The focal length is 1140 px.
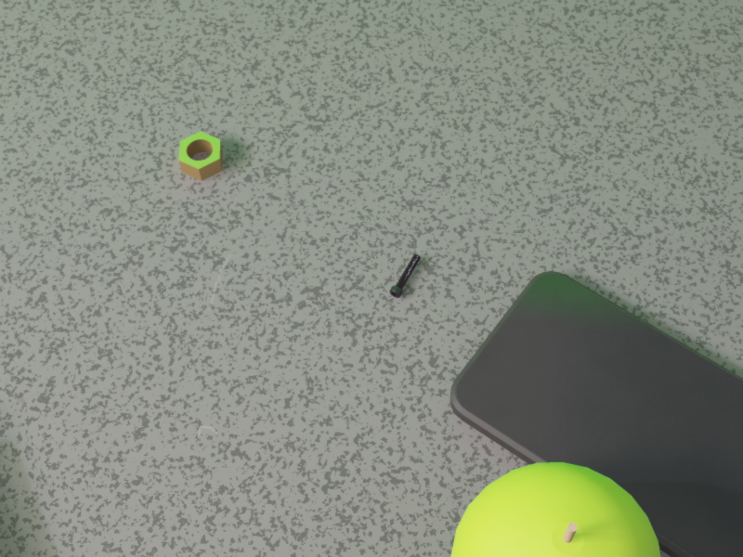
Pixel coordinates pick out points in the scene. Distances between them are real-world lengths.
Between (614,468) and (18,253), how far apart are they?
0.235 metres

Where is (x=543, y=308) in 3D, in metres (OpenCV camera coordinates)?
(0.062, 0.011, 0.411)

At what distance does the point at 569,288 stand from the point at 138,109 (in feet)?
0.631

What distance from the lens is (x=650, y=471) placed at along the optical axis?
1.245ft

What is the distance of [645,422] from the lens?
388mm

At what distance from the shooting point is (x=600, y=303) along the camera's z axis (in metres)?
0.412

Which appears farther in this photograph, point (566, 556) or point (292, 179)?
point (292, 179)

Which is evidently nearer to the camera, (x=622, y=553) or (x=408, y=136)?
(x=622, y=553)

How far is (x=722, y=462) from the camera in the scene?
0.380 m

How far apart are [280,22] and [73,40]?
8.9 cm

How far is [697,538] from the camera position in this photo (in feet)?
1.206

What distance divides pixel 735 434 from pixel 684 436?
17 mm

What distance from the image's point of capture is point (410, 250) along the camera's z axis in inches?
17.10

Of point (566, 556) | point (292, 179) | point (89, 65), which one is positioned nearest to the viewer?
point (566, 556)

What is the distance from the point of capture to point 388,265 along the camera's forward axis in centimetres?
43.1

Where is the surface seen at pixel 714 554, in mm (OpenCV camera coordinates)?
(110, 89, 365)

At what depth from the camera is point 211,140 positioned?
1.482 ft

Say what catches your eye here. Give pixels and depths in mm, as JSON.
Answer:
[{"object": "nut", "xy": [198, 147], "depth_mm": 456}]
